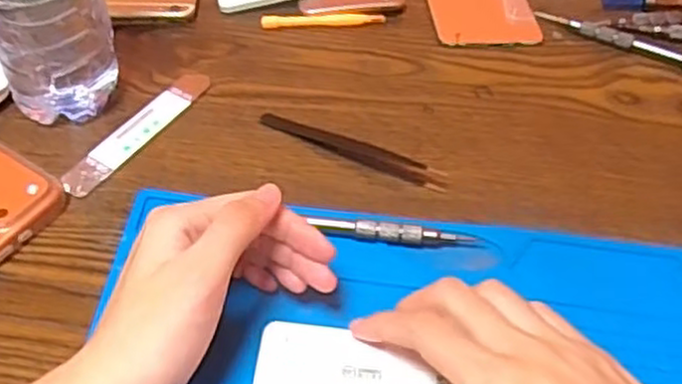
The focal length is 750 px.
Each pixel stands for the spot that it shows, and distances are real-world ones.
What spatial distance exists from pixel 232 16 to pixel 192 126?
11.1 cm

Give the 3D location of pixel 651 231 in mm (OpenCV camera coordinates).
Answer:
(162, 20, 411)

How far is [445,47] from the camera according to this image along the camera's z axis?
50.0 centimetres

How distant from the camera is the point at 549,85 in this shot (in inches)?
18.97

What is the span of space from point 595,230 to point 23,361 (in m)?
0.292

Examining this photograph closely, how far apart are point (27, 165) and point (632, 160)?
33.8 centimetres

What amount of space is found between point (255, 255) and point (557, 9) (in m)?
0.311

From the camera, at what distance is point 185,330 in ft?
0.921

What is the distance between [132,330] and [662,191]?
11.63 inches

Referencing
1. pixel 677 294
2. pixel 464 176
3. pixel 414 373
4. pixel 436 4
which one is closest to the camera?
pixel 414 373

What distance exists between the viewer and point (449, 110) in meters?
0.454

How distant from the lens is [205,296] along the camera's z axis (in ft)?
0.932

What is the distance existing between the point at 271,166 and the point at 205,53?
0.368ft

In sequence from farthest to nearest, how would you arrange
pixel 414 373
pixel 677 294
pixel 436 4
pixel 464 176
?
1. pixel 436 4
2. pixel 464 176
3. pixel 677 294
4. pixel 414 373

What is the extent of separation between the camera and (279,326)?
0.342 metres

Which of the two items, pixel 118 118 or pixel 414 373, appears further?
pixel 118 118

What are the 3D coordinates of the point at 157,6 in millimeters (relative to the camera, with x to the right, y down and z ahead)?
(-126, -128, 499)

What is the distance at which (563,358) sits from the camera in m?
0.286

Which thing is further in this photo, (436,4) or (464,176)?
(436,4)

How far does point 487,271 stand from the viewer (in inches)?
14.82

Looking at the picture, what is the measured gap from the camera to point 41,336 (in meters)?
0.343

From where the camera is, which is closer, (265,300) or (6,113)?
(265,300)

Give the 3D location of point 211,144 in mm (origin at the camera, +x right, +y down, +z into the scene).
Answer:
(-76, -27, 429)
